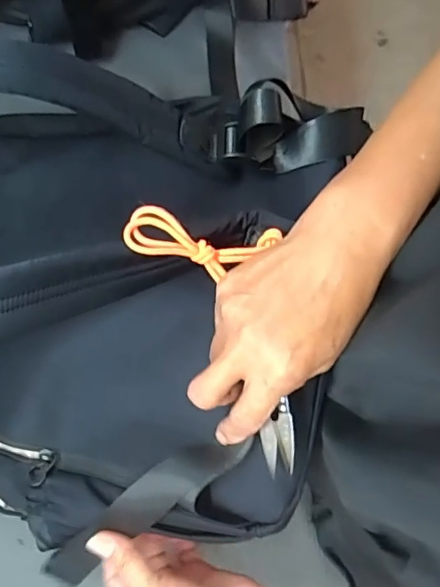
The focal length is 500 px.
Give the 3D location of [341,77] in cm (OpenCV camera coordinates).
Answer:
(32.0, -60.4, 156.9)

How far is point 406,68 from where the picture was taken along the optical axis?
1598 mm

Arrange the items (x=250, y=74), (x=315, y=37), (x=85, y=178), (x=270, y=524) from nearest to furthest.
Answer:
(x=270, y=524), (x=85, y=178), (x=250, y=74), (x=315, y=37)

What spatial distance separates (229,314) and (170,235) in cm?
6.2

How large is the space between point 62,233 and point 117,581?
267mm

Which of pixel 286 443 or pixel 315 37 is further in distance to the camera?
pixel 315 37

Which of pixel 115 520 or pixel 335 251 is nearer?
pixel 335 251

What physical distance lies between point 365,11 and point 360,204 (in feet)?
5.199

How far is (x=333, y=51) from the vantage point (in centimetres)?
154.3

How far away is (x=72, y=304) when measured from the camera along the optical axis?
0.299 meters

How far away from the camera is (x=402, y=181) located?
0.921ft

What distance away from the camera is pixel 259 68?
562 mm

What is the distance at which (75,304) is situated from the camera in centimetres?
30.1

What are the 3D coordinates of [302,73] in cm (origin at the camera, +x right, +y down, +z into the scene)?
(20.8, -61.0, 153.2)

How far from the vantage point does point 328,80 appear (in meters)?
1.565

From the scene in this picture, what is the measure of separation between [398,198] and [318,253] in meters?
0.049

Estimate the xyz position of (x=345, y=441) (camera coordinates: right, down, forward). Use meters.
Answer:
(0.067, 0.086, 0.296)

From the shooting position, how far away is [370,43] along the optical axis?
1.571 m

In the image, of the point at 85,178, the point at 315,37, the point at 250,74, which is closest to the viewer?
the point at 85,178

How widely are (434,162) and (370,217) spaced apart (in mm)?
47

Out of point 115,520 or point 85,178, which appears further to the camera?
point 85,178

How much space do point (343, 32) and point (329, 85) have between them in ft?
0.476

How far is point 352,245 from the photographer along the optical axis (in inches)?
10.41
